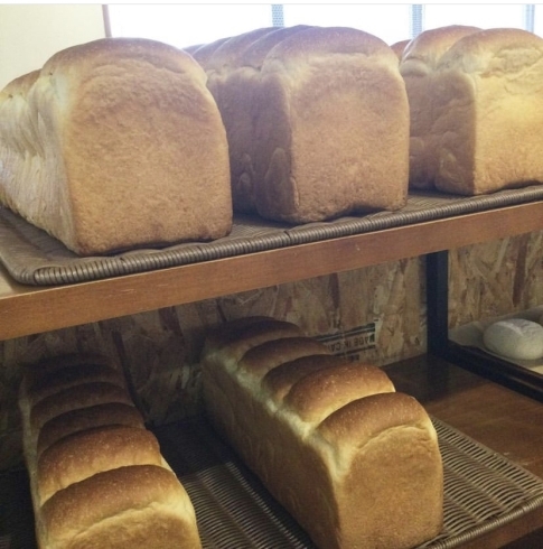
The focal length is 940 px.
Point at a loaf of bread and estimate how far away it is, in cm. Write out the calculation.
Pixel: (311, 120)
Edges: (226, 39), (399, 207)
Size in pixels = sqrt((399 - 226)^2 + (207 - 39)^2) = 241 px
Actual size ≈ 20.0 cm
Distance = focal length * actual size / size in pixels = 940 * 20.0 / 241 = 78.0 cm
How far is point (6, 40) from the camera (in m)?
0.967
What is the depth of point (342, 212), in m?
0.786
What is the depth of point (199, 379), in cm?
102.6
